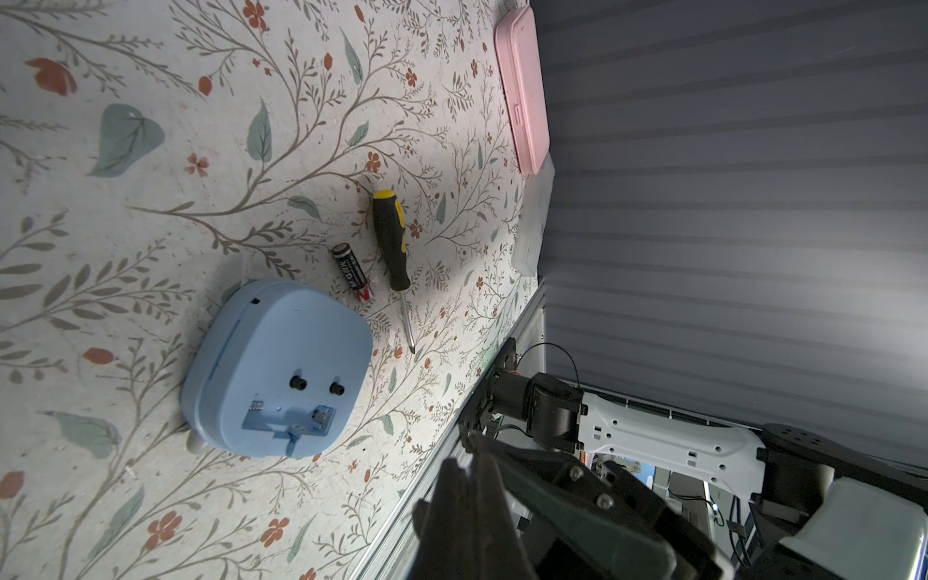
| the battery at 352,273 fingertip range (inches) | 7.1 |
| end effector approach distance the screwdriver at 391,246 (inches) | 7.5 |
| the alarm at 281,367 forward separation from the fingertips along the gripper's pointing direction (inches) | 2.9 |
| TCP lateral offset to the screwdriver at 391,246 (inches; positive means right) | -2.3 |
